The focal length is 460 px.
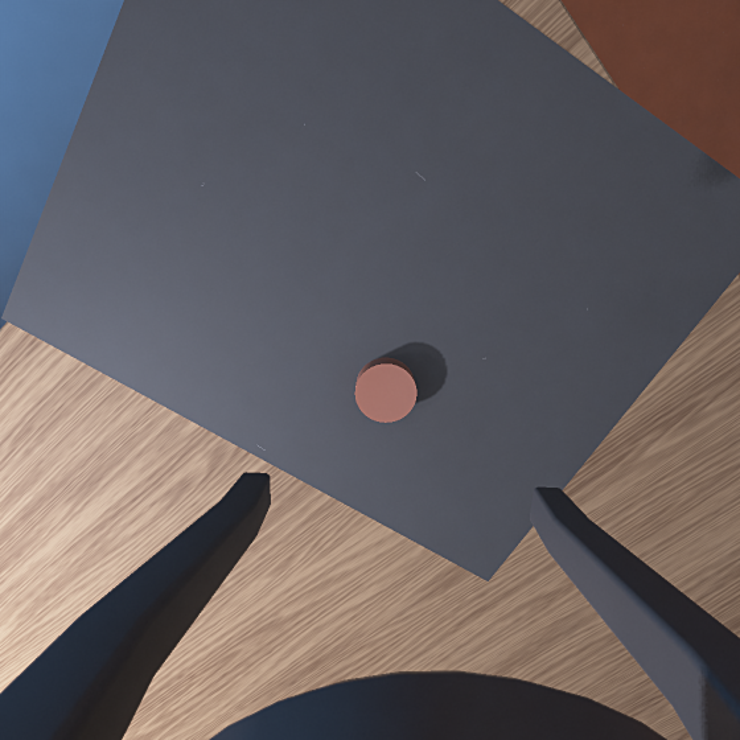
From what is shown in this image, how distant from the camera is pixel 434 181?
24.4 cm

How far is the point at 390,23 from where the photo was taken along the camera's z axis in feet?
0.738

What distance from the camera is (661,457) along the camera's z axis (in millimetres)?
285

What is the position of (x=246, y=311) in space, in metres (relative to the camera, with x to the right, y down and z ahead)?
(-0.071, -0.034, 0.264)

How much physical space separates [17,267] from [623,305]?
1103mm

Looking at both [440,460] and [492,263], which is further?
[440,460]

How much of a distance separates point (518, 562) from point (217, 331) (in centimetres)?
24.6

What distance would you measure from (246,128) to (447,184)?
10.9cm

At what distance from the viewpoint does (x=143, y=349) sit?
271 millimetres

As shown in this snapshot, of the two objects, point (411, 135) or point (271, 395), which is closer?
point (411, 135)

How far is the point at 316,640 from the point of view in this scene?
1.073ft

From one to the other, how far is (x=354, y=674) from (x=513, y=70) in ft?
1.303

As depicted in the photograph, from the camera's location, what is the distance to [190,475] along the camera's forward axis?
29.3 cm

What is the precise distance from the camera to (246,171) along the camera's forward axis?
244 mm

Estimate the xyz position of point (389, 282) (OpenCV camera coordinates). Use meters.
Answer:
(0.011, -0.050, 0.258)

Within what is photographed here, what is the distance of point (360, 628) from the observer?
0.324 meters

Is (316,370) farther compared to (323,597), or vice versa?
(323,597)
